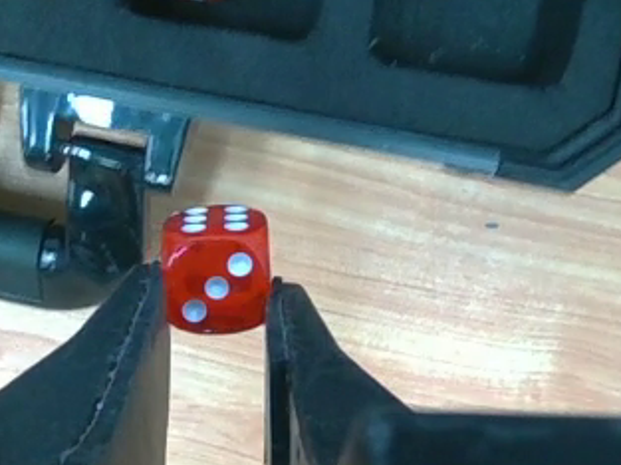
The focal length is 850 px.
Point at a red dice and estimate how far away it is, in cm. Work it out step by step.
Pixel: (217, 277)
Edge pixels: (162, 273), (269, 265)
Apparent size = sqrt((269 - 162)**2 + (273 - 265)**2) = 107 px
Real size ~ 1.8 cm
Distance = focal length * real size / apparent size = 850 * 1.8 / 107 = 14.3 cm
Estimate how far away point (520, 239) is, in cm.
22.2
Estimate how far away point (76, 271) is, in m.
0.21
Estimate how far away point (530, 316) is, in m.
0.23
